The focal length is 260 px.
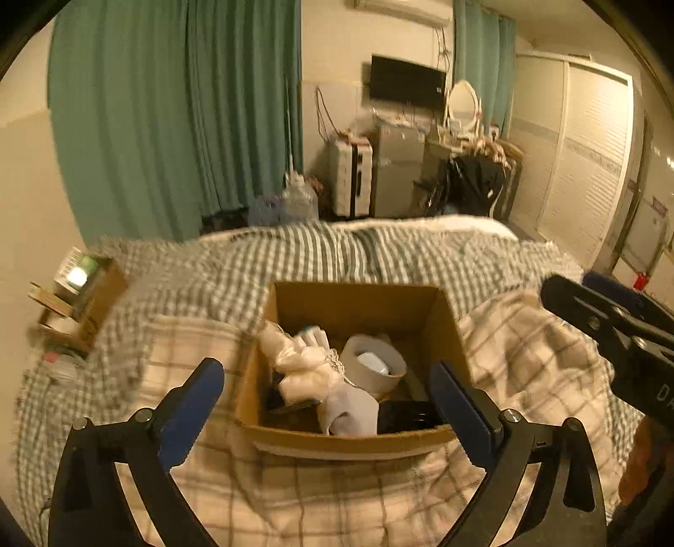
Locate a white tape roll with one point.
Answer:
(372, 366)

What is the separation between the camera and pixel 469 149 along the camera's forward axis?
1258 millimetres

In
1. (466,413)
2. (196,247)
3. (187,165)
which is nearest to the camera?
(466,413)

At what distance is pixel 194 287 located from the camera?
0.356 m

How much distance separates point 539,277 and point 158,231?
5.383ft

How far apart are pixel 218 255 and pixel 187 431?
0.425m

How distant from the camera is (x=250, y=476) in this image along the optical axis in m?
0.224

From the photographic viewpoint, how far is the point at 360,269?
485mm

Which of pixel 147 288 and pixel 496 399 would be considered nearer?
pixel 496 399

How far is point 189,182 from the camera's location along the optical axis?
1678 mm

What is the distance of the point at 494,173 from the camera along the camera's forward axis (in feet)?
3.751

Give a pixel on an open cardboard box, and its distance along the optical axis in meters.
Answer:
(357,307), 0.332 meters

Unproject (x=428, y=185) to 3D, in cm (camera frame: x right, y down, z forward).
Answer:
(67.0, -68.1, 153.4)

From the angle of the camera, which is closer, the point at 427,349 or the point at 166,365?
the point at 166,365

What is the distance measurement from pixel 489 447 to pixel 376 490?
241 millimetres

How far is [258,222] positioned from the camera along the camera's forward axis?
5.864ft

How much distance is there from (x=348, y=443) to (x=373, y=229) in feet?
1.496

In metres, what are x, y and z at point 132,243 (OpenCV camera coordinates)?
(-0.499, -0.114, 0.524)

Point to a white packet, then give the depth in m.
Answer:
[351, 410], 0.234 m

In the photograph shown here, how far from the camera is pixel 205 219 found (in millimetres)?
2027
